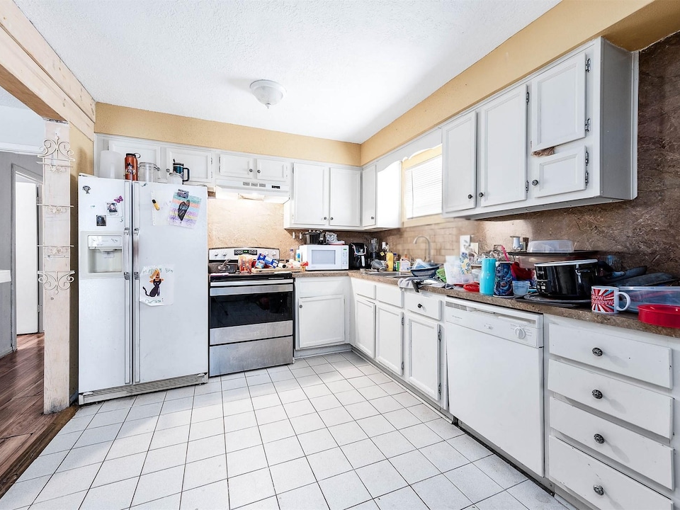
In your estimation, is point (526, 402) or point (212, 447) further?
point (212, 447)

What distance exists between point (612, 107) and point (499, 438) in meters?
1.84

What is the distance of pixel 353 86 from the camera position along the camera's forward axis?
2.58 m

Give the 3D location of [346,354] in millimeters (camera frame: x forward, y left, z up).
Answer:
(3454, -67, -1106)

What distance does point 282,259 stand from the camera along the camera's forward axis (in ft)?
12.4

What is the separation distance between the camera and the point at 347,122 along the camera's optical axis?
333 cm

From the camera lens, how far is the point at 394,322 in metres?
2.64

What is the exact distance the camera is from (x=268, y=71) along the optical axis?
2389mm

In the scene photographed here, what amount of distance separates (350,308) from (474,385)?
5.73ft

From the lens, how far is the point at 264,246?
3.71m

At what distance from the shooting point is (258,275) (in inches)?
118

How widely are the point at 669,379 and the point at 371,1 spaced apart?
2151 mm

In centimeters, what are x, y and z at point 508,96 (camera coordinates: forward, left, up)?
(202, -110, 103)

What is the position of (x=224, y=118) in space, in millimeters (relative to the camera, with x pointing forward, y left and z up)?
(3216, 1195, 1416)

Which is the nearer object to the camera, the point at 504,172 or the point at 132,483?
the point at 132,483

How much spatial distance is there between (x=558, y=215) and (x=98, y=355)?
11.3ft

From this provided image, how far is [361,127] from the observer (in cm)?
344

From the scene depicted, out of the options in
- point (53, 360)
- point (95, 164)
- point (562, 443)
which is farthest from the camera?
point (95, 164)

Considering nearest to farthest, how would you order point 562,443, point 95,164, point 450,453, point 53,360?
point 562,443 < point 450,453 < point 53,360 < point 95,164

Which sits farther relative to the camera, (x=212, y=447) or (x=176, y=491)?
(x=212, y=447)

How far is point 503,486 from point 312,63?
2.84 metres

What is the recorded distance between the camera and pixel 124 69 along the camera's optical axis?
2.36 m

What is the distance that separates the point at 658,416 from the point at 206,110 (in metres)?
3.68
